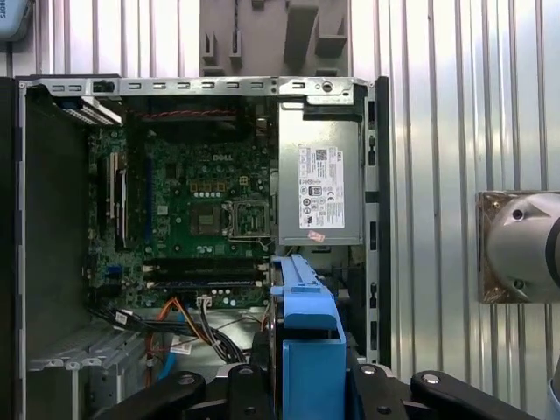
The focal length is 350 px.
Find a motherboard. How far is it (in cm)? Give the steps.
Pixel: (179, 206)
Edges: (89, 211), (269, 216)
Apparent size = sqrt((269 - 89)**2 + (216 - 211)**2) = 180 px
Actual size ~ 24.6 cm
Depth = focal length * actual size / apparent size = 350 * 24.6 / 180 = 47.8 cm
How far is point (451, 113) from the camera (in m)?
0.495
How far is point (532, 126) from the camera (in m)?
0.498
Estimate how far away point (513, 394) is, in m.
0.492
